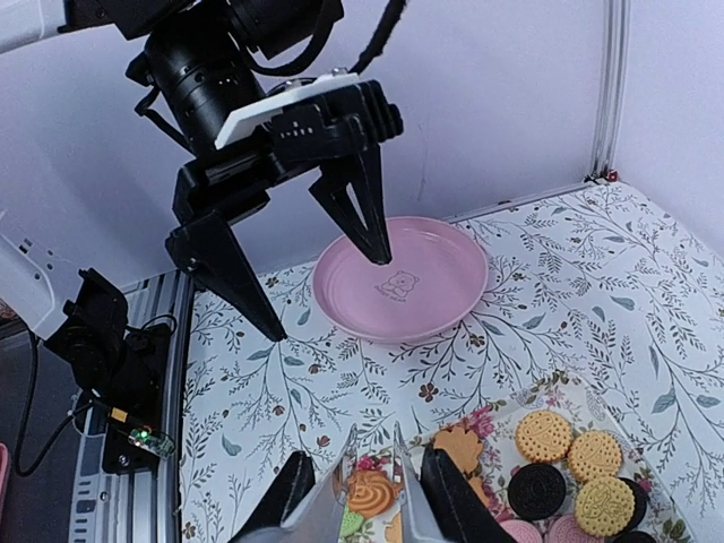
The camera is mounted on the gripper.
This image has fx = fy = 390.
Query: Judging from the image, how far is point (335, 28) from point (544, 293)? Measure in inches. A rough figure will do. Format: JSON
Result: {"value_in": 15}
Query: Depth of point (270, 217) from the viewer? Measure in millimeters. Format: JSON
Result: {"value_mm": 533}
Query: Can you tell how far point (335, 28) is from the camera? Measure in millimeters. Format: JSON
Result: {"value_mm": 394}
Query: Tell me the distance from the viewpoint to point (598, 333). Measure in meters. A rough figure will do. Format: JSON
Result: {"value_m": 0.34}
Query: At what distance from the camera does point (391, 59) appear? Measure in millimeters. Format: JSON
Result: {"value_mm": 432}
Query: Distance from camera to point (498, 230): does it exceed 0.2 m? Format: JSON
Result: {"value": true}
